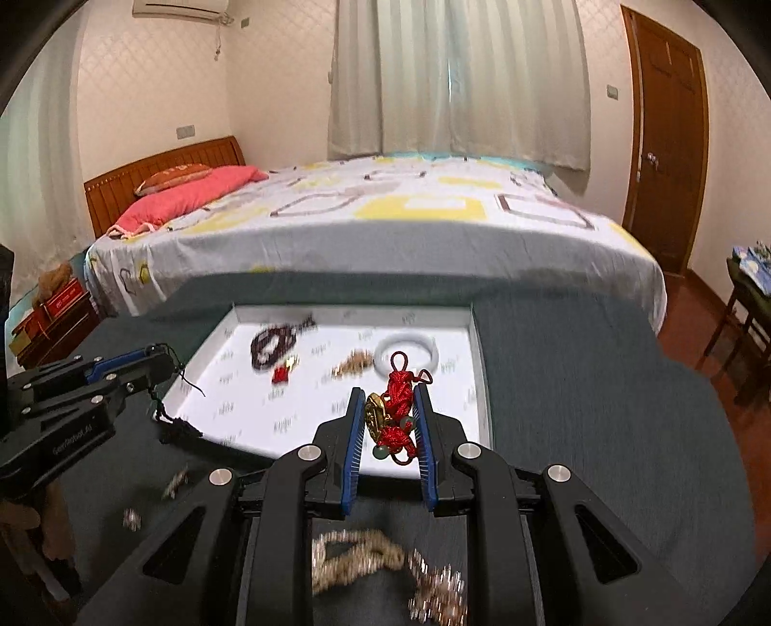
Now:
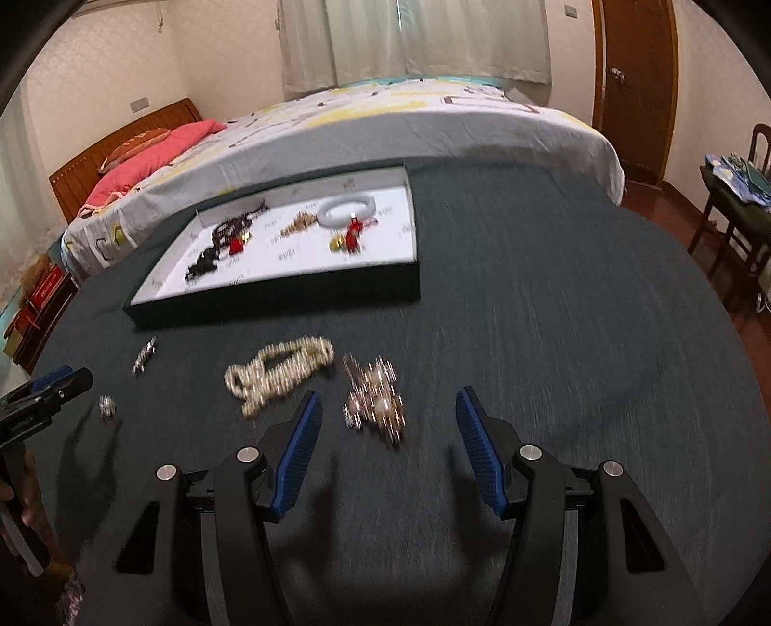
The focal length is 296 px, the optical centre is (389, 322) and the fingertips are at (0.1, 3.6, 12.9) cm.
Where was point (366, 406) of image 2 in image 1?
[433, 607]
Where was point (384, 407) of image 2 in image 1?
[451, 613]
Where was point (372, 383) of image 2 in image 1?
[440, 592]
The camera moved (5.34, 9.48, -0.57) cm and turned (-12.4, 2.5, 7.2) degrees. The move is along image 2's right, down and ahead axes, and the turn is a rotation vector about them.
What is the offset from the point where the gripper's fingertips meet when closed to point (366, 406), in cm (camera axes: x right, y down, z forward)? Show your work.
In image 1: (433, 607)
Lens distortion: too large to triangulate
Estimated depth ≈ 15.6 cm
Right of the camera ≈ -1.3 cm
Down from the camera ≈ 4.6 cm
From the fingertips = (right, down, depth) − fingertips = (-1.3, 4.6, 15.6) − (0.1, 3.6, 12.9) = (-1.4, 1.0, 2.7) cm
If I closed now, would that point be between the fingertips? no
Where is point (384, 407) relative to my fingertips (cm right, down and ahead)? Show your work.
In image 1: (451, 613)
Lens distortion: too large to triangulate
Estimated depth ≈ 14.6 cm
Right of the camera = (x − centre x) × depth / focal length = (384 − 389) × 14.6 / 296 = -0.2 cm
Down from the camera = (y − centre y) × depth / focal length = (407 − 322) × 14.6 / 296 = 4.2 cm
From the fingertips = (right, down, depth) − fingertips = (-0.2, 4.2, 14.6) − (0.1, 3.6, 12.9) = (-0.3, 0.6, 1.7) cm
If I closed now, would that point be between the fingertips? maybe
